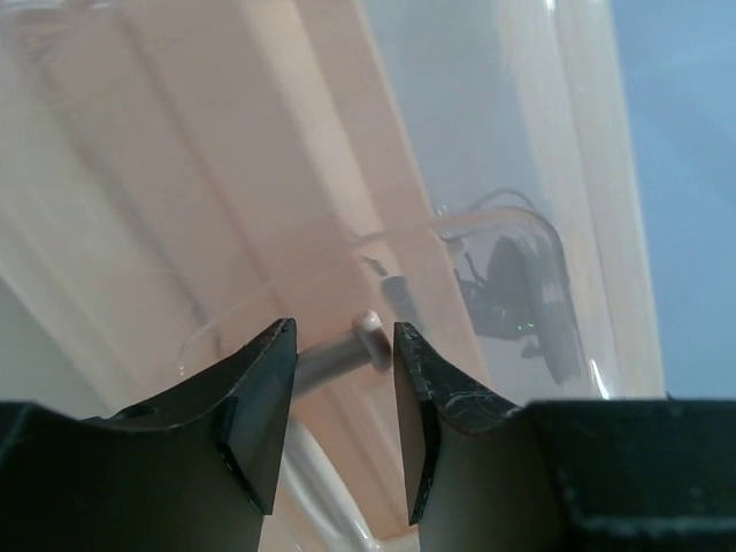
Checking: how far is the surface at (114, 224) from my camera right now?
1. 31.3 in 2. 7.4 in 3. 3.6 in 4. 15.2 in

2.

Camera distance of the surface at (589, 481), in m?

0.031 m

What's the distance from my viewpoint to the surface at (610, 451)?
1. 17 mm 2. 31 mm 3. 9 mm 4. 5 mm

2.

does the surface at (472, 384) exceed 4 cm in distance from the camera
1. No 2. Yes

2.

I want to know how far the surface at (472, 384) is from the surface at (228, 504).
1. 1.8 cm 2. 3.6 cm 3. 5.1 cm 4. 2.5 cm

3.

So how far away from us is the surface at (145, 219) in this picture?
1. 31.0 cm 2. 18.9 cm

2.

